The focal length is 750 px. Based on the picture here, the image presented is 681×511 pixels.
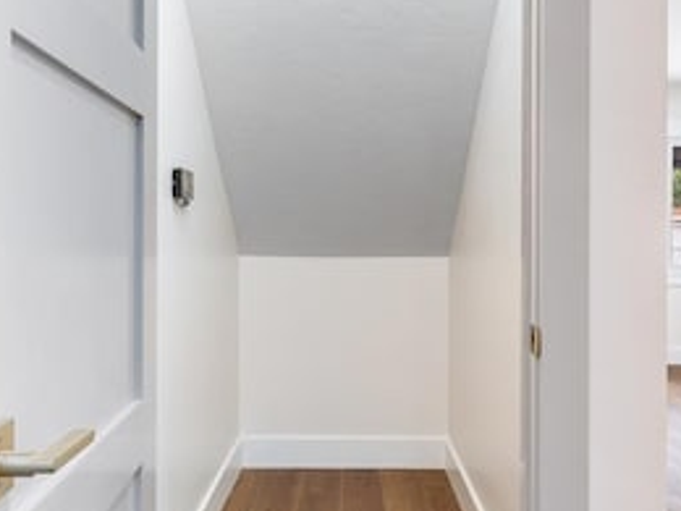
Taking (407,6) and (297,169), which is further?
(297,169)

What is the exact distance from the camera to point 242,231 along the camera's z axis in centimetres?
345

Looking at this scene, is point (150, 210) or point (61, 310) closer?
point (61, 310)

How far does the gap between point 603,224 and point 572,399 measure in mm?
333

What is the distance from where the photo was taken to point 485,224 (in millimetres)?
2698

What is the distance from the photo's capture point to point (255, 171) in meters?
3.11

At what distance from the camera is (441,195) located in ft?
10.6

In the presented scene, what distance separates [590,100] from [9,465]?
45.0 inches

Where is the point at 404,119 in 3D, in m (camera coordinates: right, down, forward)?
(0.24, -0.52, 2.87)

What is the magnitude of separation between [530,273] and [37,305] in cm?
93

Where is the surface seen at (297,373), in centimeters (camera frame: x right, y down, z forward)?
(-21, 57, 362)

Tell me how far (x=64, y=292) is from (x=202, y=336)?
1.80m

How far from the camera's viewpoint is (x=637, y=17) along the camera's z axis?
1.41 metres

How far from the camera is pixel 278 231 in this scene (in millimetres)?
3462

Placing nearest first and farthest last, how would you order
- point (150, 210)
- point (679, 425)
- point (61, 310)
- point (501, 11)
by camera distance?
1. point (61, 310)
2. point (150, 210)
3. point (501, 11)
4. point (679, 425)

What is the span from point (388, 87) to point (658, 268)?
1518 millimetres

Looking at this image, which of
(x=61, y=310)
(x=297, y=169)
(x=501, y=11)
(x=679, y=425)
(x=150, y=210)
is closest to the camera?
(x=61, y=310)

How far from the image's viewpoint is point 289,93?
277 cm

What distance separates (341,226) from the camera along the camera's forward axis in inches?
134

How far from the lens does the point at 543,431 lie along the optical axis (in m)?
1.40

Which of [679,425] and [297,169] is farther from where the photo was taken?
[679,425]

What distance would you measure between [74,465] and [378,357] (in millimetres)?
2719

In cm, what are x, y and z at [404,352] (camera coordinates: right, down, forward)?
(31, 47, 363)
